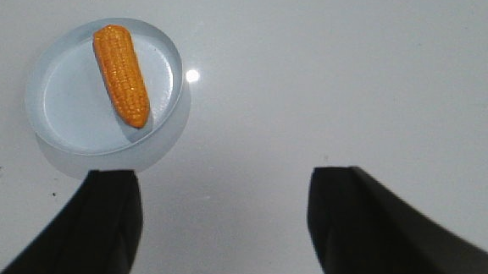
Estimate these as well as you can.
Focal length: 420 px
1. will need to grip the corn, how wide is it
Answer in centimeters.
approximately 3.9 centimetres
2. Judging by the image, how wide do you think the plate is? Answer in centimeters.
approximately 18.3 centimetres
